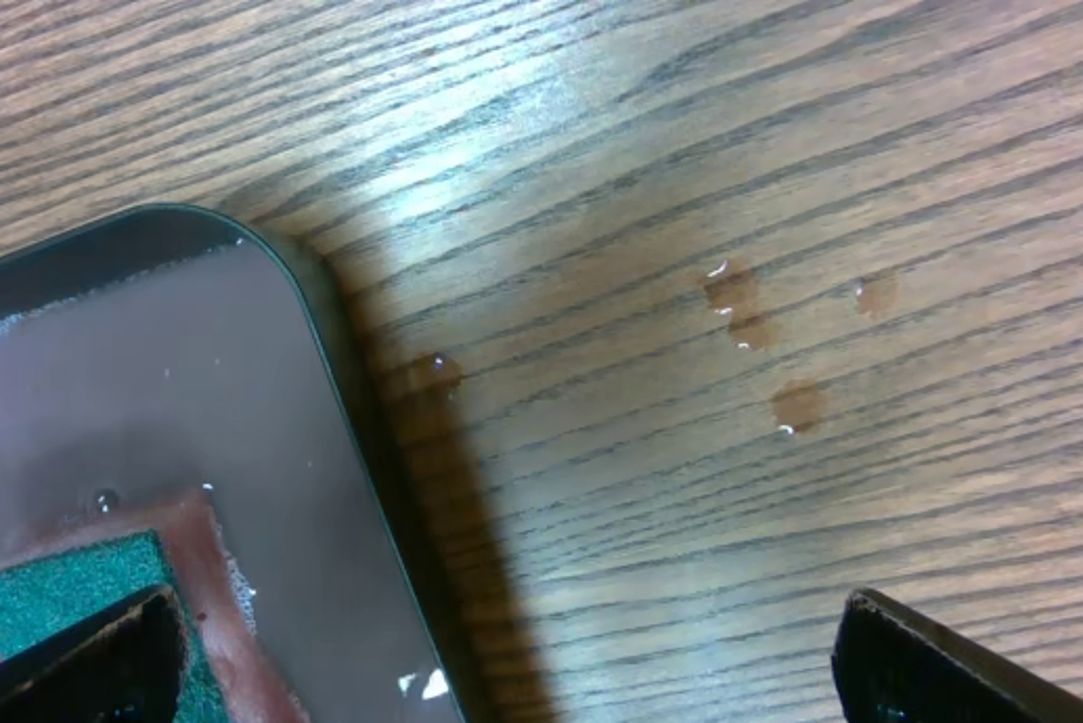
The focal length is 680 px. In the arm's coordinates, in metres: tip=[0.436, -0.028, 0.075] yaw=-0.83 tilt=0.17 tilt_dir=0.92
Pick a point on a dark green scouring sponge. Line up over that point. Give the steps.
Dark green scouring sponge: pixel (36, 598)
Where the gripper would land: (518, 431)
Error right in the picture: about -0.117 m
Error up in the picture: about -0.036 m
Picture right, in the arm's axes = (cos(yaw), sin(yaw)) = (cos(-0.83), sin(-0.83)) = (0.675, -0.738)
Picture up, in the arm's axes = (-sin(yaw), cos(yaw)) = (0.738, 0.675)
Move = error right * picture right + error up * picture up = -0.117 * (0.675, -0.738) + (-0.036) * (0.738, 0.675) = (-0.106, 0.062) m
Target = tip + move = (0.436, -0.028) + (-0.106, 0.062) = (0.330, 0.034) m
Length of the move = sqrt((-0.106)^2 + 0.062^2) = 0.123 m
Lined up to begin with (within 0.02 m)? 0.123 >= 0.02, so no
